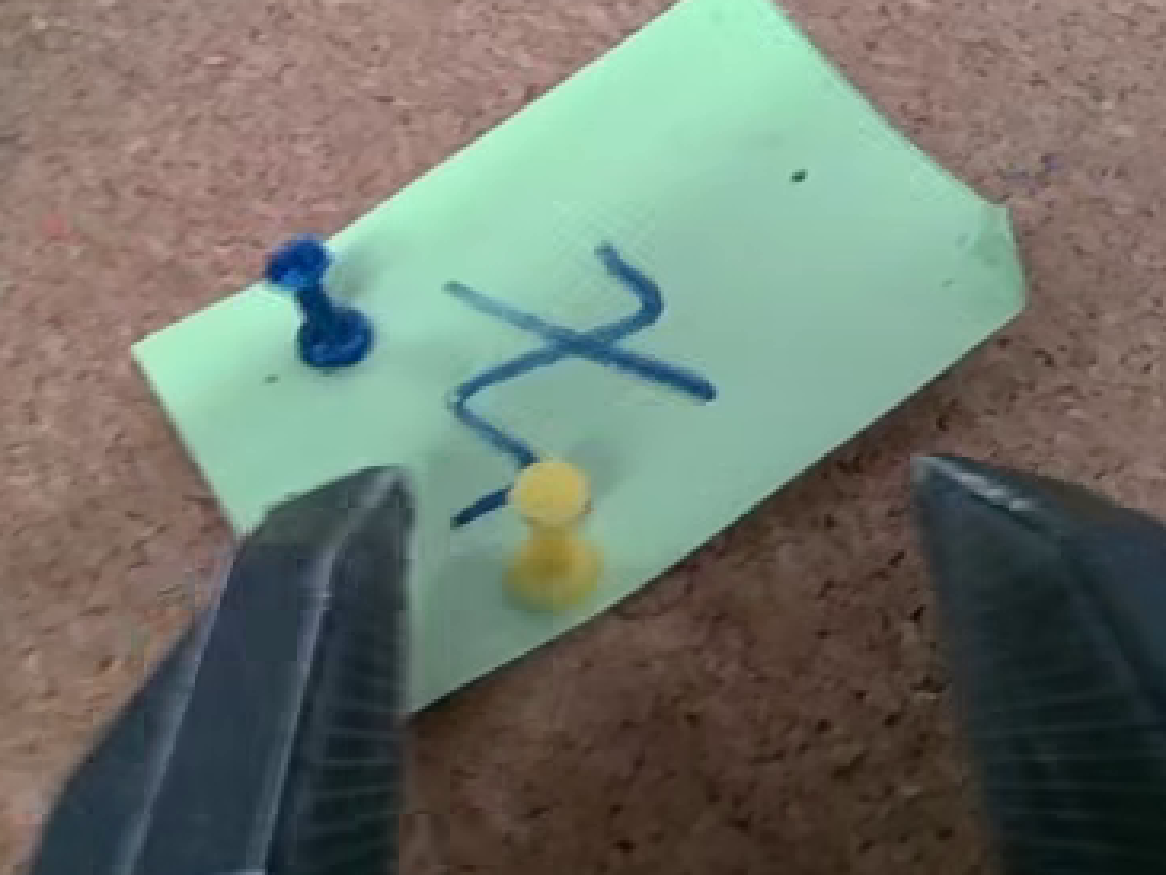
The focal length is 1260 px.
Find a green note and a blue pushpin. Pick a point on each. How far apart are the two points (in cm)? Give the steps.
Green note: at (825, 266), depth ≈ 12.4 cm
Blue pushpin: at (337, 336), depth ≈ 12.3 cm
Gap in the image plane ≈ 4.9 cm
Depth gap = 12.4 - 12.3 = 0.1 cm
Straight-line distance = √(gap in the image plane² + depth gap²) = √(4.9² + 0.1²) = 4.9 cm
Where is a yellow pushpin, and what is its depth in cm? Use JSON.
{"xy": [557, 570], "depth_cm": 10.9}
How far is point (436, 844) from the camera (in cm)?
10.0
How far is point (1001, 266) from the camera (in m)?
0.122
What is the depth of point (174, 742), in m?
0.068
